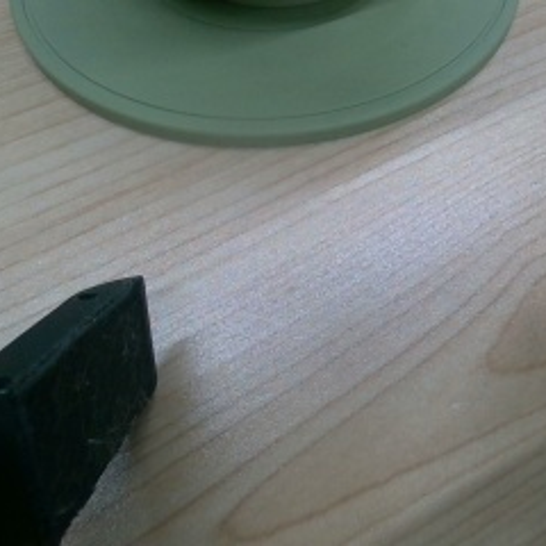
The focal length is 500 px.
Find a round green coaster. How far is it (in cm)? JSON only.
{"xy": [203, 71], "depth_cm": 13.4}
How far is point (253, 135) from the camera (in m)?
0.124
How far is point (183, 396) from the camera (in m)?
0.097
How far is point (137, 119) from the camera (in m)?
0.127
